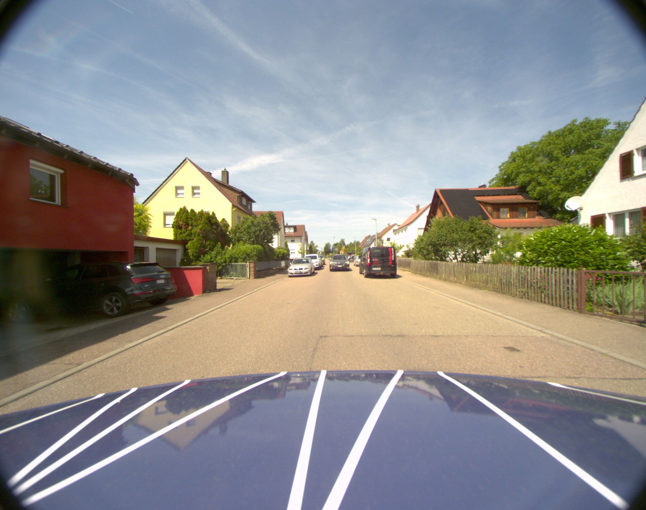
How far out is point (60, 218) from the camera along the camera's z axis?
6.99 m

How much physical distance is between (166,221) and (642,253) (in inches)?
1111

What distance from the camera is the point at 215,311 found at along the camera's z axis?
23.5ft

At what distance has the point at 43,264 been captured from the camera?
8246mm

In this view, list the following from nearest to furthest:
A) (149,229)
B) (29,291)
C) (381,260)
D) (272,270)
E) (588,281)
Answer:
(588,281) → (29,291) → (381,260) → (272,270) → (149,229)

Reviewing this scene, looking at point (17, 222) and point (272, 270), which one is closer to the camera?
point (17, 222)

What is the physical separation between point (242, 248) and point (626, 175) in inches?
829

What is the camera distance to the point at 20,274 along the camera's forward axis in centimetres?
763

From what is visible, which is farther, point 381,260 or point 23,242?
point 381,260

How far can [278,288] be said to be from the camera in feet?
38.9

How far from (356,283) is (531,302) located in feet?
25.0

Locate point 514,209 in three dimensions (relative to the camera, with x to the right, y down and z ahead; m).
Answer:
(20.00, -5.06, 23.89)

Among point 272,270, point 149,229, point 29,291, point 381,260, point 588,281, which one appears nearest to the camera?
point 588,281

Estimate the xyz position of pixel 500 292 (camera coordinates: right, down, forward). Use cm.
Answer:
(601, 120, 775)

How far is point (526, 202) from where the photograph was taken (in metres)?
23.4

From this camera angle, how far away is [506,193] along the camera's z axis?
2676 cm

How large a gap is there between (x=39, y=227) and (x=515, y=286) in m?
14.2

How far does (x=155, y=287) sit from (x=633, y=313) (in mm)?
12488

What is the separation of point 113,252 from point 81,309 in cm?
298

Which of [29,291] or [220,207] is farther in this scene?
[220,207]

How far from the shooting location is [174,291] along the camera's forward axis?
794cm

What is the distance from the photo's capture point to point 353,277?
627 inches

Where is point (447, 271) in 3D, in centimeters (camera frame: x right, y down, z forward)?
(617, 70, 1130)
